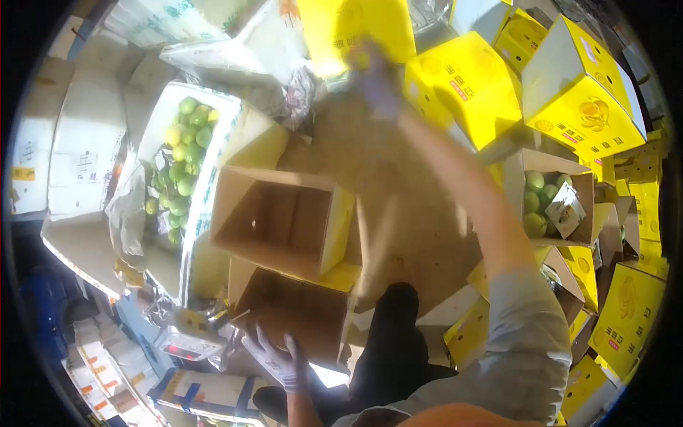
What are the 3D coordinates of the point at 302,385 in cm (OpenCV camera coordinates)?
(-7.6, 33.0, 30.5)

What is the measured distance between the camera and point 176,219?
0.520 meters

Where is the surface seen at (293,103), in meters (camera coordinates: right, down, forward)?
(-0.161, -0.350, 0.646)

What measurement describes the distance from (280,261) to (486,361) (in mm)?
637

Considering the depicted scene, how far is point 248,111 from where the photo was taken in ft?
1.409

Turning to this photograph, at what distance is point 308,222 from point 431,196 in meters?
0.382

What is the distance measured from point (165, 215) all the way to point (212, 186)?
1.012ft

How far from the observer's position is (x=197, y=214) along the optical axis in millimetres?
414

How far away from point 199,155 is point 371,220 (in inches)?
21.07

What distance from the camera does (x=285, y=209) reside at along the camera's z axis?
0.663 m

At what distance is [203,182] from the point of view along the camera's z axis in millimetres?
410

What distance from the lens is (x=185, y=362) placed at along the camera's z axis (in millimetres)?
621

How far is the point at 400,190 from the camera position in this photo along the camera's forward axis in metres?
0.620

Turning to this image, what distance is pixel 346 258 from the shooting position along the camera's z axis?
0.626 m

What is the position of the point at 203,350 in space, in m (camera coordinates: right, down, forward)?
(-0.329, 0.335, 0.358)

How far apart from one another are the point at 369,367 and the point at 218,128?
1.763 ft

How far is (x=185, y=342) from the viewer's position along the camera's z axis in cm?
32.0
